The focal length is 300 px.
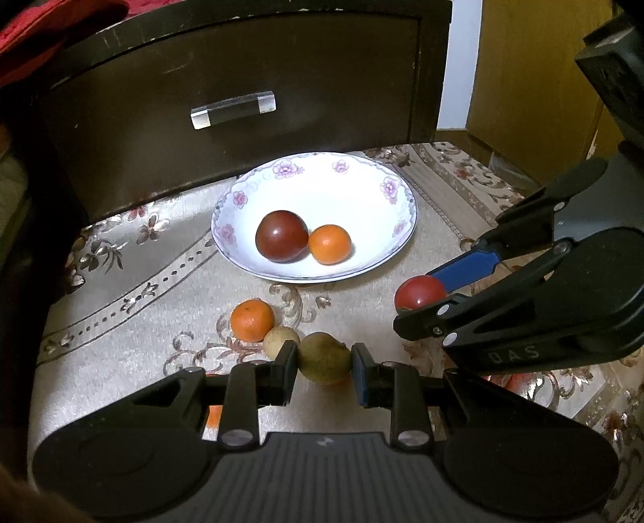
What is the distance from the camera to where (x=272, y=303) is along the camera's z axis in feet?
0.753

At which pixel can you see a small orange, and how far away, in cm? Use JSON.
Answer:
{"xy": [330, 243], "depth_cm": 22.6}

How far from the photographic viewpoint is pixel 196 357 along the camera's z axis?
0.651ft

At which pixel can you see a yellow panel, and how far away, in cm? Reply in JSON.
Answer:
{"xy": [531, 81], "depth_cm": 50.2}

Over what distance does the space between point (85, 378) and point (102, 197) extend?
0.224m

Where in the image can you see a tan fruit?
(278,339)

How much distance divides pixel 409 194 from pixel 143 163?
29.1 centimetres

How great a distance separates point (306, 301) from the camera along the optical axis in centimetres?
23.0

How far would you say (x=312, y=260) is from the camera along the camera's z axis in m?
0.244

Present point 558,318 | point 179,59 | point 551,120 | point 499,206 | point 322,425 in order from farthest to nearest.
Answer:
1. point 551,120
2. point 499,206
3. point 179,59
4. point 322,425
5. point 558,318

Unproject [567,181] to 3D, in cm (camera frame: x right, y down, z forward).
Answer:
(13.6, -5.5, 11.9)

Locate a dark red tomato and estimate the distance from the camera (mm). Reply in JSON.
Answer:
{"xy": [281, 235], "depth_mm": 222}

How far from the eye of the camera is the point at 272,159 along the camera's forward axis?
33.8 centimetres

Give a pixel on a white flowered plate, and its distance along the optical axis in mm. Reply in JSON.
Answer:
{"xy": [386, 188], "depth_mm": 281}

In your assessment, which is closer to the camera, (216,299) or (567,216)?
(567,216)

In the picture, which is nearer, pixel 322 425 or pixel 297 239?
pixel 322 425

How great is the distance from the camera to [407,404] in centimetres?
7.5

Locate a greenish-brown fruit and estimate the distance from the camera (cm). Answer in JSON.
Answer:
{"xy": [325, 357], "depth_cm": 13.7}

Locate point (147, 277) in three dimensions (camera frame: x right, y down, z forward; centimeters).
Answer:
(-16.7, -0.1, 24.9)

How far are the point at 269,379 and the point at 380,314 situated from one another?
13.2cm

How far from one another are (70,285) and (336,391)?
0.301 meters

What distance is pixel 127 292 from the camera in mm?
237

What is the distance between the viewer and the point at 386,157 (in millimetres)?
355
